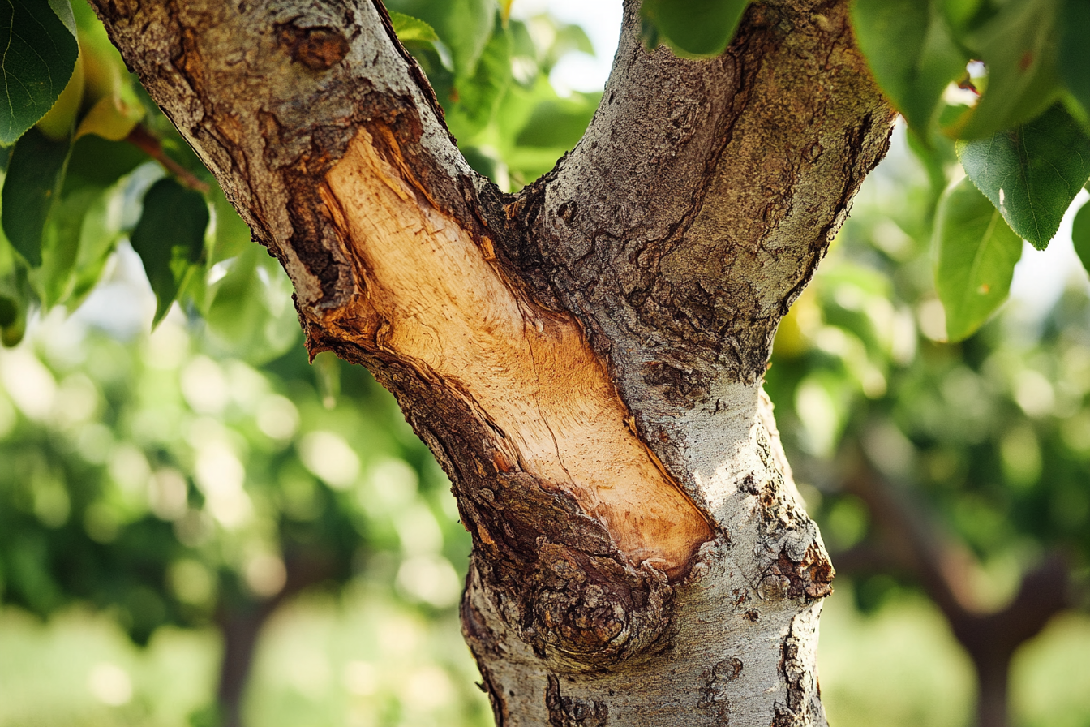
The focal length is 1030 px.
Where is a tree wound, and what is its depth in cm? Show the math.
Location: (500, 356)
Endpoints: (330, 170), (687, 565)
Size in the image = √((687 - 330)² + (565 - 170)²) = 532 px
Physical size ≈ 20.0 cm
Depth = focal length × physical size / size in the image = 1030 × 20.0 / 532 = 38.7 cm
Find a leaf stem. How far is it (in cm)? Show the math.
Location: (164, 159)
Endpoints: (130, 131), (206, 193)
Size in the image = √((206 - 130)² + (193 - 131)²) = 98 px
Physical size ≈ 4.8 cm
Depth = focal length × physical size / size in the image = 1030 × 4.8 / 98 = 50.4 cm
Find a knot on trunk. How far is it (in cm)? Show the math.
Location: (564, 578)
Endpoints: (471, 497), (652, 651)
Size in the image = √((652 - 471)² + (651 - 497)²) = 238 px
Physical size ≈ 9.0 cm
Depth = focal length × physical size / size in the image = 1030 × 9.0 / 238 = 38.9 cm
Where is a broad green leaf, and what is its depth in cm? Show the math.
Location: (971, 257)
Endpoints: (967, 177), (971, 333)
Size in the image = √((971 - 967)² + (333 - 177)²) = 156 px
Physical size ≈ 7.4 cm
Depth = focal length × physical size / size in the image = 1030 × 7.4 / 156 = 48.9 cm
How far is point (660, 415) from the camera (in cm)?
39.7
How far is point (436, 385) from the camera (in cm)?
38.8
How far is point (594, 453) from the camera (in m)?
0.395
